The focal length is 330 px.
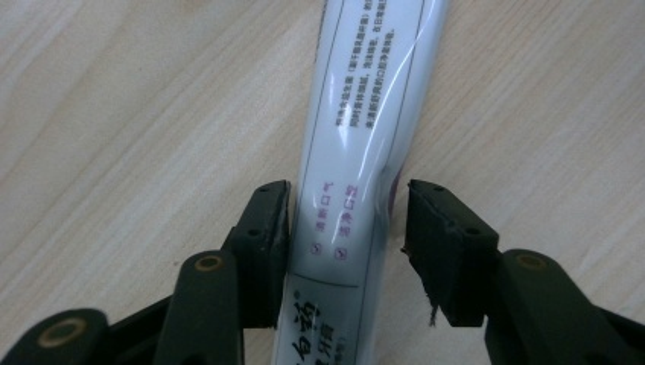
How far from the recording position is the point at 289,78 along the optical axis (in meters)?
0.117

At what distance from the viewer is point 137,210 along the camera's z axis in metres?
0.117

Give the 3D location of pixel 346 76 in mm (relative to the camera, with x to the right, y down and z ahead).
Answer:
(7, -32, 99)

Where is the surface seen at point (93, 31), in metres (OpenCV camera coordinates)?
(-0.082, -0.054, 0.117)

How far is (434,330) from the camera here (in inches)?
4.59

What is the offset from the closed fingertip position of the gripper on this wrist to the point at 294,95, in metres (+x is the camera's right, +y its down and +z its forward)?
(-0.020, -0.039, 0.004)

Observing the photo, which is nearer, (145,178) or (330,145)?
(330,145)

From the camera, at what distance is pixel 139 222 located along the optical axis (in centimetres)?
11.7

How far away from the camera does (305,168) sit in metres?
0.087

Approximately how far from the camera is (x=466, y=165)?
117mm

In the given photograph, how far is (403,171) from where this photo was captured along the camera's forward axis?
11.7 centimetres

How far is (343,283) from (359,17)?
0.078 meters

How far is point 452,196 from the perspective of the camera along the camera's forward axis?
0.085 meters

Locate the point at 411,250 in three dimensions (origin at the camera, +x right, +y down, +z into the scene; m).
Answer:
(0.025, 0.019, 0.094)

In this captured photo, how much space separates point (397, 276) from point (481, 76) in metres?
0.077

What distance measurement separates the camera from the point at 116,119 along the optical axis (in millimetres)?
117

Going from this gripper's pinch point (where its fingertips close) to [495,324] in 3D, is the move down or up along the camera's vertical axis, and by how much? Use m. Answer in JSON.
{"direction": "down", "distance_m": 0.021}

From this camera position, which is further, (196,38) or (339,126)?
(196,38)

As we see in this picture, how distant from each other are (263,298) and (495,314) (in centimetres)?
4.8

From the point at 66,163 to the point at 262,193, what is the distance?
8.1cm

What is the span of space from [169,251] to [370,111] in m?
0.084

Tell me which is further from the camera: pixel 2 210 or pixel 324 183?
pixel 2 210

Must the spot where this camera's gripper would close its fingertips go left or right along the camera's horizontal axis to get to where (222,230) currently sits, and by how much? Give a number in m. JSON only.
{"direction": "left", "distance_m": 0.045}

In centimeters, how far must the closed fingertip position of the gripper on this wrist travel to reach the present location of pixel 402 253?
2.6

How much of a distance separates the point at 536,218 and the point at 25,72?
18.9 centimetres
